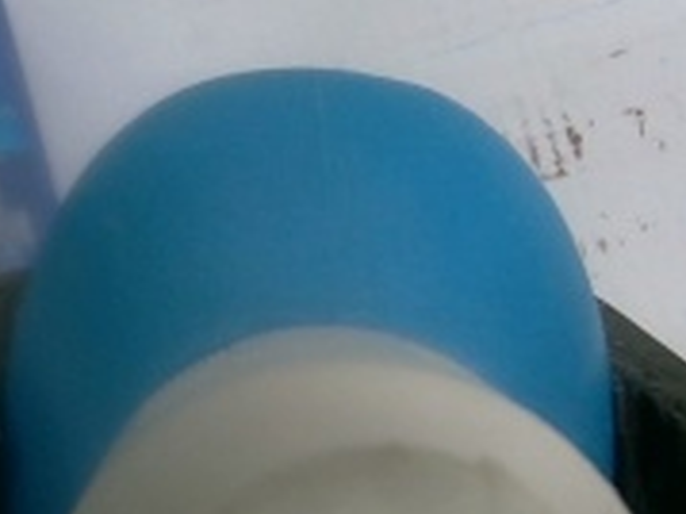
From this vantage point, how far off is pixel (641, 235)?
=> 458 mm.
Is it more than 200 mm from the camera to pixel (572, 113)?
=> Yes.
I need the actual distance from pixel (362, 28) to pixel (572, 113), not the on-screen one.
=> 114 mm.
